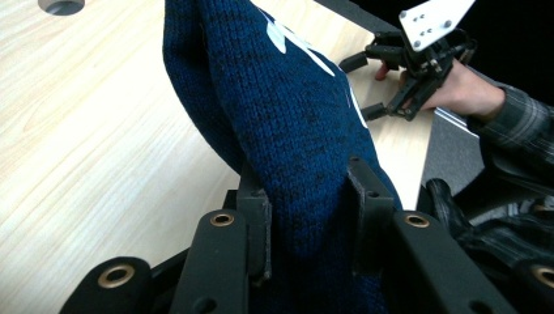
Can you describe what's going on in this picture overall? A black gripper in the foreground is holding up a dark blue knitted item with white patches over a light wood-grain table. On the right, a person in a dark plaid sleeve has a hand on another black gripper with a white plate, which is also at the knitted item. Grey carpet-like flooring shows beyond the table.
Which has the larger distance to the camera, the spot at (59, 200) or the spot at (329, 166)? the spot at (59, 200)
What is the distance between the camera and the knit at (294, 151)? 84 mm
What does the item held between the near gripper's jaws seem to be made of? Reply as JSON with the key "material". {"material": "knitted yarn"}
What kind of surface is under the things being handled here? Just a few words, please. A pale wood-grain tabletop
